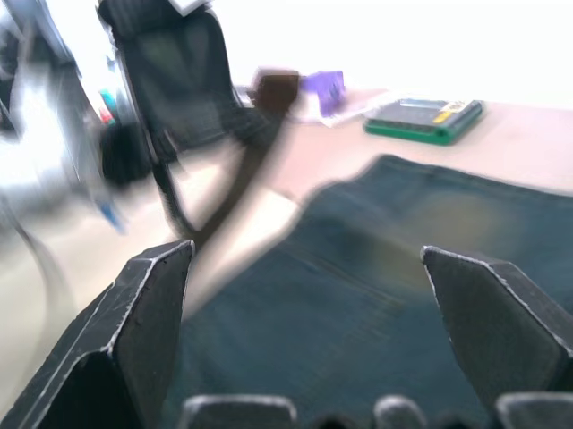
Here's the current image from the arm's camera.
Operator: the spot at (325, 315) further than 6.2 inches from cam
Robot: Yes
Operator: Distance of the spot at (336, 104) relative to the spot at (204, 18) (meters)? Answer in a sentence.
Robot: The estimated distance from the spot at (336, 104) to the spot at (204, 18) is 0.467 meters.
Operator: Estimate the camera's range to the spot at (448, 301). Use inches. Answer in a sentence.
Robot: Looking through the camera, the spot at (448, 301) is about 3.7 inches away.
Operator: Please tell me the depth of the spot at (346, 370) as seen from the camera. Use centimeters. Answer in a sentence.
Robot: Seen from the camera, the spot at (346, 370) lies at a depth of 24.0 centimeters.
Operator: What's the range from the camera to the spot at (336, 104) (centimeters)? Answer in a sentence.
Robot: The spot at (336, 104) is at a depth of 66.6 centimeters.
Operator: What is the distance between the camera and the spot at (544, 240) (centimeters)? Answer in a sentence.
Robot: Relative to the camera, the spot at (544, 240) sits at a depth of 29.1 centimeters.
